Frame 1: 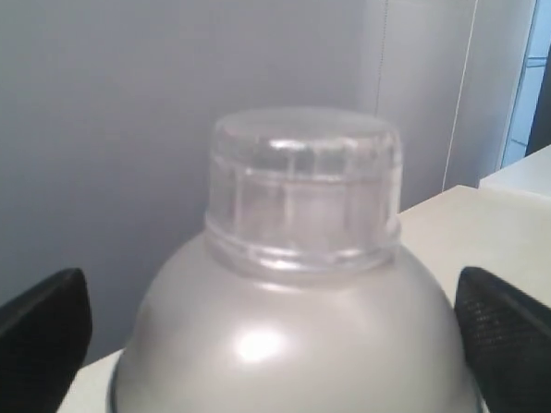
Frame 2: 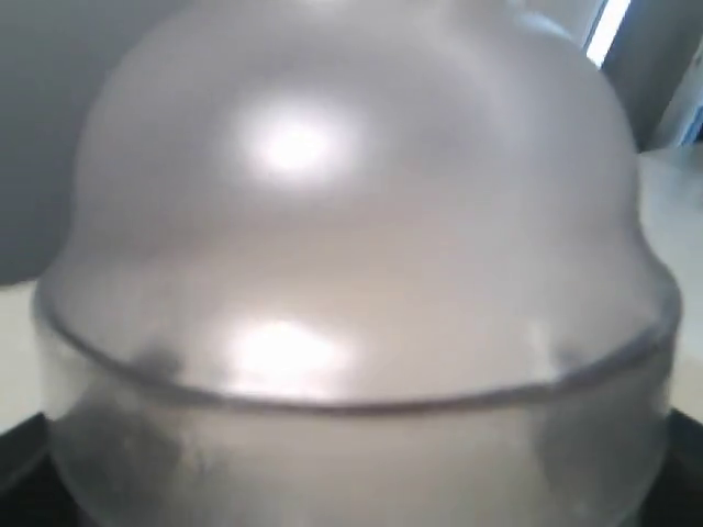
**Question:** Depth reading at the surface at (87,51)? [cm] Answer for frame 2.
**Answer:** Maybe 75.8 cm.

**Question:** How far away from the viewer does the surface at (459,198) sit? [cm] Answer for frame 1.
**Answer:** Looks like 75.5 cm.

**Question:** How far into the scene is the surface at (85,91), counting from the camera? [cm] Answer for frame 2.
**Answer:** 77.3 cm or so.

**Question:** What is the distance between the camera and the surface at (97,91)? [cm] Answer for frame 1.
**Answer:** Close to 60.6 cm.

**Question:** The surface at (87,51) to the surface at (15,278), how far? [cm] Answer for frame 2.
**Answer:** Looks like 35.3 cm.

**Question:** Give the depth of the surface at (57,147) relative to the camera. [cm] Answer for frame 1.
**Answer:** Somewhere near 59.3 cm.

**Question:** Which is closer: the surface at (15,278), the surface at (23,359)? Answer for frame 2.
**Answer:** It's the surface at (23,359).

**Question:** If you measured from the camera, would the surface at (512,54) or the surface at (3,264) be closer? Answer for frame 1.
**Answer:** Looks like the surface at (3,264).

